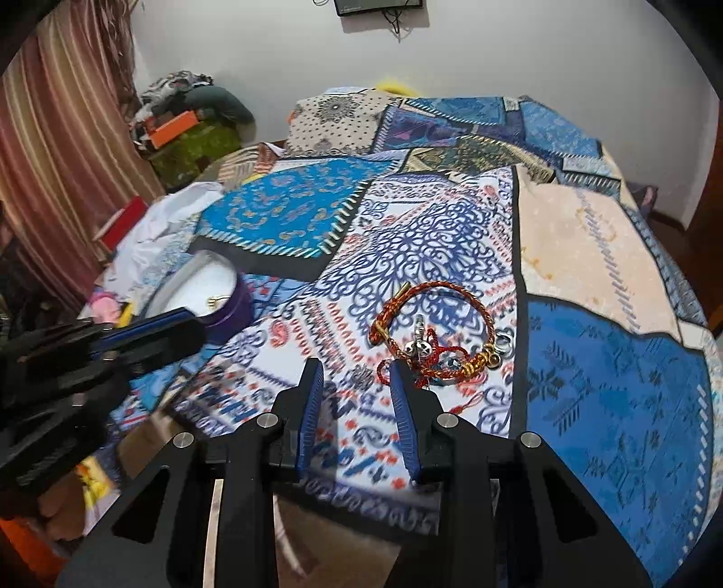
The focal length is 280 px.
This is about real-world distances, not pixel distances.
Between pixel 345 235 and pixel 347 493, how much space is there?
0.23 meters

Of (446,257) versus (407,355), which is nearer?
(407,355)

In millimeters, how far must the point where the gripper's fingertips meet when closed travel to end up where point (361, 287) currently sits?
55

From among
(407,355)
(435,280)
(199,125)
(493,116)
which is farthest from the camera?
(199,125)

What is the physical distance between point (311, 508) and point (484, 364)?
98mm

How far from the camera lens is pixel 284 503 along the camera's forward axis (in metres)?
0.08

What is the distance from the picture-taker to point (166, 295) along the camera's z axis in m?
0.22

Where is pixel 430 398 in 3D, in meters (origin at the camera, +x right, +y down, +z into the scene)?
(0.027, 0.034, 0.090)

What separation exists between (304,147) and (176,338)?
568mm

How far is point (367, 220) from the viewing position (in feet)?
0.90

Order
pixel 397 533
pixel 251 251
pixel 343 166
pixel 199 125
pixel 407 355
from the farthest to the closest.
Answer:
1. pixel 199 125
2. pixel 343 166
3. pixel 251 251
4. pixel 407 355
5. pixel 397 533

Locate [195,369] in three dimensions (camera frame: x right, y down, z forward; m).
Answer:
(-0.122, 0.055, 0.188)

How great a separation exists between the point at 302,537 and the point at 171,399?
0.11 m

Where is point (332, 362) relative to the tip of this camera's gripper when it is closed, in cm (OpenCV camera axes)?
(-1.1, -0.5, 1.1)

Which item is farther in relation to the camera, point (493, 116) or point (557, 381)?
point (493, 116)

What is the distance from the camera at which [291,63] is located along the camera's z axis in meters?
1.07

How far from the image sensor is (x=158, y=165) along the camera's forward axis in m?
1.26

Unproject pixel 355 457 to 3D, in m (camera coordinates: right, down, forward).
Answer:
(0.001, 0.062, 0.098)

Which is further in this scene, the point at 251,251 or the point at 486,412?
the point at 251,251

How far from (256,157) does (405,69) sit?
2.770 ft

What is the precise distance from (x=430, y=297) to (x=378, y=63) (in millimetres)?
1436

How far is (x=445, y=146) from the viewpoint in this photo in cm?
38.7

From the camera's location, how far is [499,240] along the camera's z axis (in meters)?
0.18

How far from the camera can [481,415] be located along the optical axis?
0.10 meters

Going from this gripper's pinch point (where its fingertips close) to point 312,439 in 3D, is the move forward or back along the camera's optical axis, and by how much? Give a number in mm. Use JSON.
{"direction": "back", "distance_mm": 47}

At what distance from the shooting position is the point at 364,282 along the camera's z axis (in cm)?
16.4

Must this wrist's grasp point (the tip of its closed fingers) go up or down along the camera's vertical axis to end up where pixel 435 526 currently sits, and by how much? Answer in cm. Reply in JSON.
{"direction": "down", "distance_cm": 3.8}
